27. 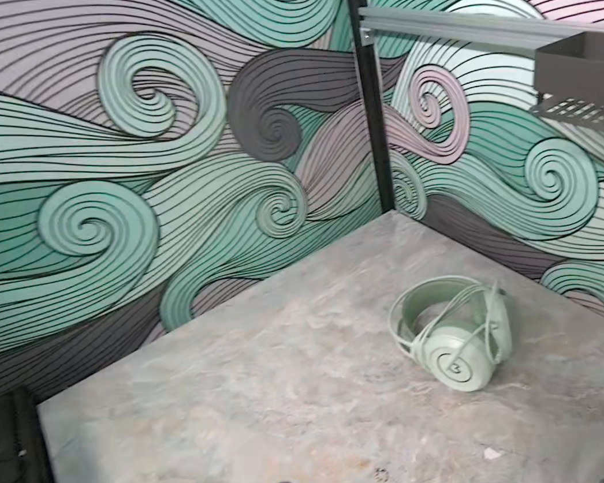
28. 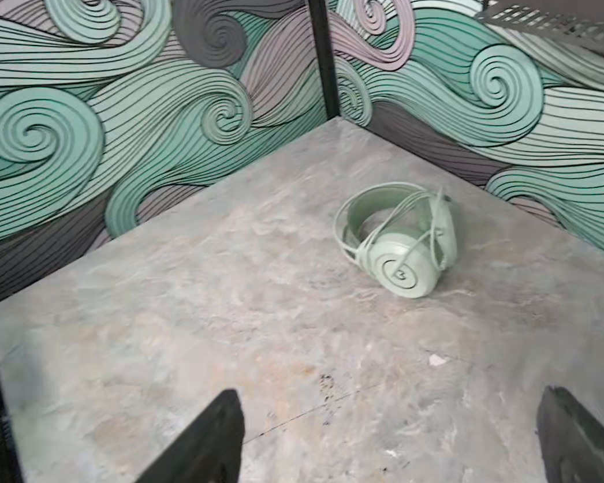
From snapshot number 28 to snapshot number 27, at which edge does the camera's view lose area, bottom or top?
bottom

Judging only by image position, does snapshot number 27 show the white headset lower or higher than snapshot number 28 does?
lower

